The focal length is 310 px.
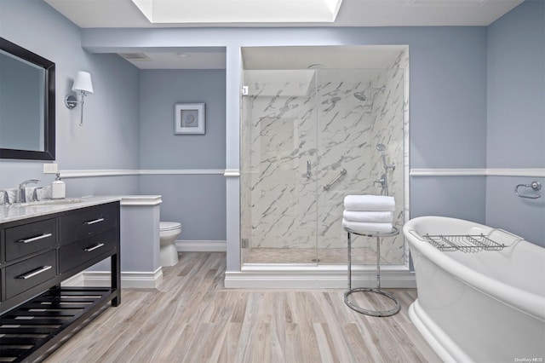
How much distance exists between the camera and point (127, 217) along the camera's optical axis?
8.82ft

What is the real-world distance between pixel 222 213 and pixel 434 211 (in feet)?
8.03

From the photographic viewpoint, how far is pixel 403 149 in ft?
9.30

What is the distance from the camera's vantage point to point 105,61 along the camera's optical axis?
3.11 m

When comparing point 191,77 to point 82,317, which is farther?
point 191,77

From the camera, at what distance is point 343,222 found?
2.50 meters

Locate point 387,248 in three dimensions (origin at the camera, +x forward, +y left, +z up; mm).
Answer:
(2939, -1102, -643)

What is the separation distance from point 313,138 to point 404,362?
6.56ft

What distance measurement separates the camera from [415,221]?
7.71ft

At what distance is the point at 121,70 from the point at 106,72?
0.33 m

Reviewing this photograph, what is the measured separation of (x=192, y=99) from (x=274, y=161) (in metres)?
1.58

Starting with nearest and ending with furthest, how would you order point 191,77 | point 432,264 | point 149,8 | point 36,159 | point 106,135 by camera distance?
1. point 432,264
2. point 36,159
3. point 149,8
4. point 106,135
5. point 191,77

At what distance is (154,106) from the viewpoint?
12.9 feet

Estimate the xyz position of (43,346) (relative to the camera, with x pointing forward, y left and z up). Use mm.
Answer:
(1641, 1233, -885)

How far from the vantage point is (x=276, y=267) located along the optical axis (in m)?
2.79

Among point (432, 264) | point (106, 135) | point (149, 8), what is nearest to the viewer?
point (432, 264)

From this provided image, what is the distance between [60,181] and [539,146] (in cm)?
352

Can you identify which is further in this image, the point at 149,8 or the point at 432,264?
the point at 149,8

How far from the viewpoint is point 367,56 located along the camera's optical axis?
301cm

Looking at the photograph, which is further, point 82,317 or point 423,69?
point 423,69

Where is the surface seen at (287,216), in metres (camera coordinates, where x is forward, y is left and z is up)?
(3.24, -0.16, -0.37)

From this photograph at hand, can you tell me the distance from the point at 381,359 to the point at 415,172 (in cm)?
164

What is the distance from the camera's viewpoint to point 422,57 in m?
2.73
